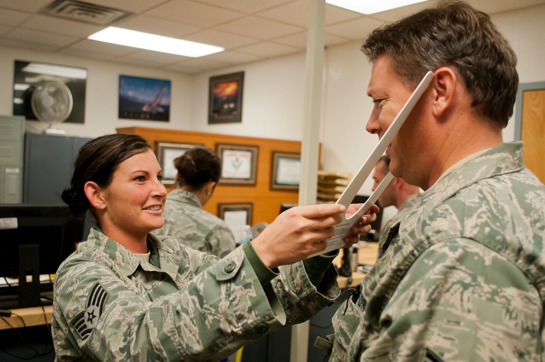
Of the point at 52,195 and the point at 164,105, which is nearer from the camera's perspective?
the point at 52,195

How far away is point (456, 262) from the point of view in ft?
2.05

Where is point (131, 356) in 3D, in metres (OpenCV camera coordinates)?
(-0.28, 0.35, 0.91)

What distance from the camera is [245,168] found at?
4.68 m

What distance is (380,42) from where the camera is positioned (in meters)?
0.89

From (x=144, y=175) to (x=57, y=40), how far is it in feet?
15.8

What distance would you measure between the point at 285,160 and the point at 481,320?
4.37m

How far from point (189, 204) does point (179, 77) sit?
512 centimetres

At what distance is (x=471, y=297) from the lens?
61cm

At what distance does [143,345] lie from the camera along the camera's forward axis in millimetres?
897

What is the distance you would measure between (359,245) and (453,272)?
3.51m

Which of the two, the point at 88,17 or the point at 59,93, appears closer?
the point at 88,17

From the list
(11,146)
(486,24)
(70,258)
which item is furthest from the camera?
(11,146)

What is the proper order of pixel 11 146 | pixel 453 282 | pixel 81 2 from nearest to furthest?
pixel 453 282 < pixel 81 2 < pixel 11 146

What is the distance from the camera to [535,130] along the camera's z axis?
339 centimetres

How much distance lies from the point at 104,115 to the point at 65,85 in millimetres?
993

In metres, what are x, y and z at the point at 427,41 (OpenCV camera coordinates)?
(0.27, -0.25, 0.81)

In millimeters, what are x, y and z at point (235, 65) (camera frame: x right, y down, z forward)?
(-529, -1640, 6496)

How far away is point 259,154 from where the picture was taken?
477 centimetres

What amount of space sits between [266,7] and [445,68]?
11.0 feet

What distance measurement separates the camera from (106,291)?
43.0 inches

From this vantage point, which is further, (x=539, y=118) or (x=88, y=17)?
(x=88, y=17)

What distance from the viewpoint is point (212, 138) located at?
4477mm
